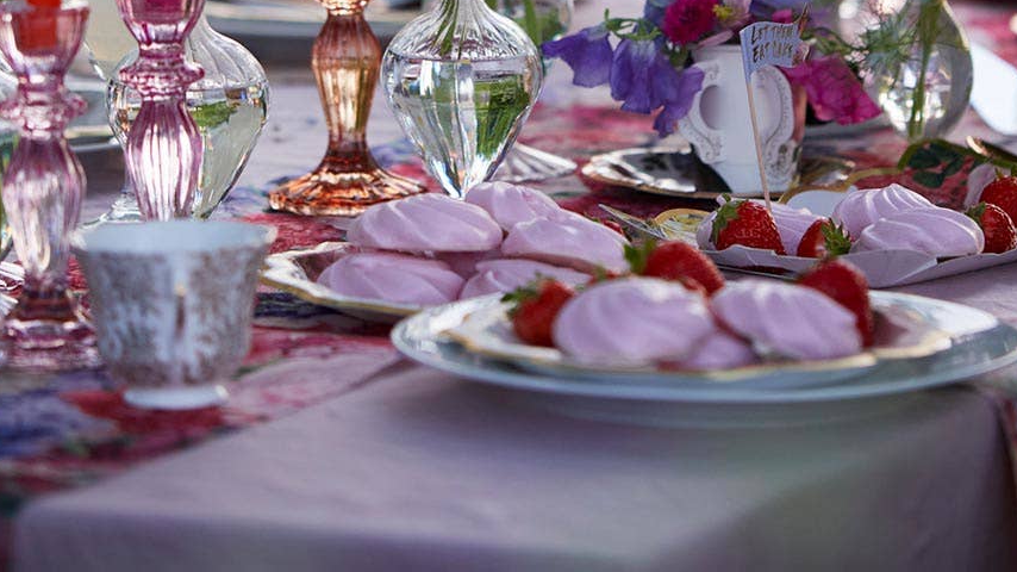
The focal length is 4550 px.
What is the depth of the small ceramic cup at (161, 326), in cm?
208.7
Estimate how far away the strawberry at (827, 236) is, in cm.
230.2
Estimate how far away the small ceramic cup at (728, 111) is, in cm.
255.1
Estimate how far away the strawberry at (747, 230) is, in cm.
230.7
